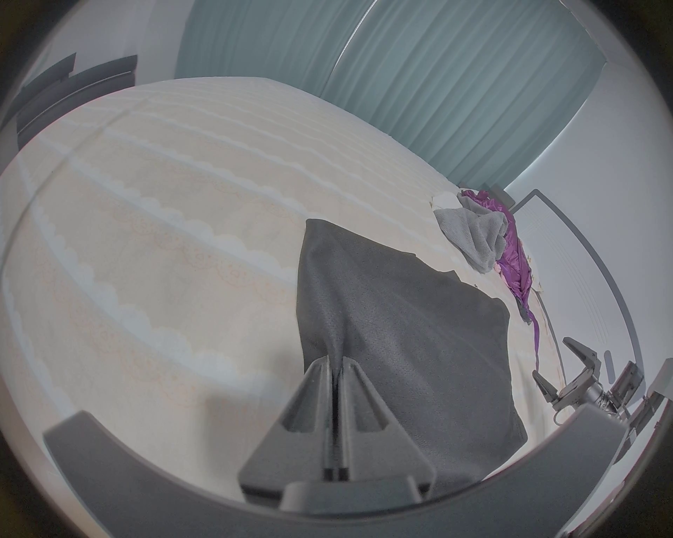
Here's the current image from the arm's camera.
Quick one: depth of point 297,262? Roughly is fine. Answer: Maybe 140mm.
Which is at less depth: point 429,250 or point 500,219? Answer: It looks like point 429,250 is nearer.
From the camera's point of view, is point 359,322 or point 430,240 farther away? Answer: I think point 430,240.
